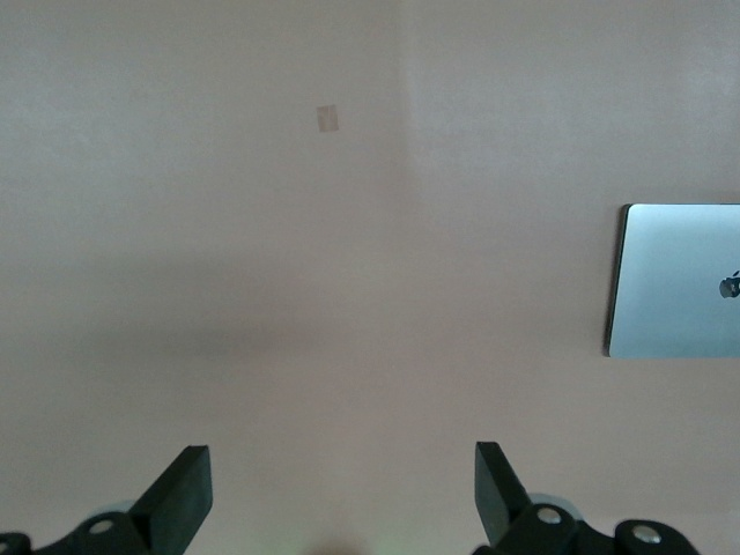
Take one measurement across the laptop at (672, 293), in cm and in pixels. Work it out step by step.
Real size ≈ 21.1 cm
Edges: (672, 205), (672, 357)
Size in the image = 357 - 205 = 152 px
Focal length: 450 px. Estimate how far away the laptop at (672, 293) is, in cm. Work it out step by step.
Depth = focal length * real size / size in the image = 450 * 21.1 / 152 = 62.5 cm
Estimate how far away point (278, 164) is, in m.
0.551
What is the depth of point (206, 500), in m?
0.145
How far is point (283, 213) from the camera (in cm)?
56.4
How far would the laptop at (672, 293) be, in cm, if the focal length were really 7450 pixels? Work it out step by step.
Depth = focal length * real size / size in the image = 7450 * 21.1 / 152 = 1034.2 cm
